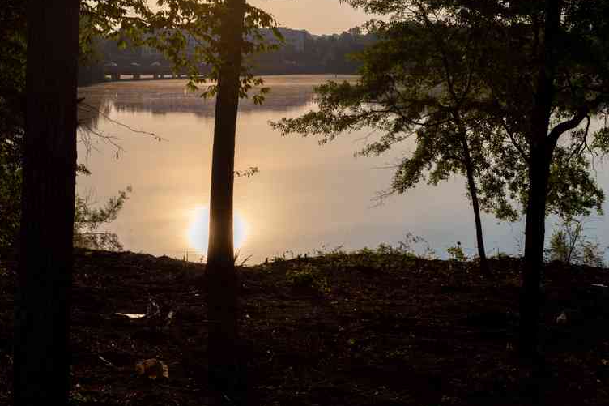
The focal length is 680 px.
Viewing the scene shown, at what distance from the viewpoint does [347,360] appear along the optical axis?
9.68 m

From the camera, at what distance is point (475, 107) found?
1572 centimetres

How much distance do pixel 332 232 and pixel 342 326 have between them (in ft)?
99.3

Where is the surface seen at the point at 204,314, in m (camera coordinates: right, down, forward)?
(-1.70, 1.89, 11.59)

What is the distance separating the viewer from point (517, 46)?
35.2ft

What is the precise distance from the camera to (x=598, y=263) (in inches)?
835

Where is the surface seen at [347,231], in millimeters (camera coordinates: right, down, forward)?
(2631, 1755, 42207)

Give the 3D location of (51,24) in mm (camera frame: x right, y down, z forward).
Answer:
(-2036, -1434, 5471)

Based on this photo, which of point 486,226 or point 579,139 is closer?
point 579,139

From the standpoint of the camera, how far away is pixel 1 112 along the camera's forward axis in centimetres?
1013

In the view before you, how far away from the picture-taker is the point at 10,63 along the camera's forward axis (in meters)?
9.09

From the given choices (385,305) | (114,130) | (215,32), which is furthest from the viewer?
(114,130)

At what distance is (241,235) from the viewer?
3978cm

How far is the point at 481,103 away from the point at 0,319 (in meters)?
10.9

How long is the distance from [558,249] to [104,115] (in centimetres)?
1727

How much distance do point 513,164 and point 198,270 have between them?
786 centimetres

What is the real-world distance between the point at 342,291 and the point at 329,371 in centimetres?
519

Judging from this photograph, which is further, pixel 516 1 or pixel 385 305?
pixel 385 305

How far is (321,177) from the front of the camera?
57.9 metres

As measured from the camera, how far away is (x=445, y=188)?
59.6 meters

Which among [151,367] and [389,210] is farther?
[389,210]

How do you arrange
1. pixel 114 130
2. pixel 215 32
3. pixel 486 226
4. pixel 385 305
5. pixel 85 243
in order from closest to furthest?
pixel 215 32 < pixel 385 305 < pixel 85 243 < pixel 486 226 < pixel 114 130

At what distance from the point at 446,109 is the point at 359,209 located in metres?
31.8
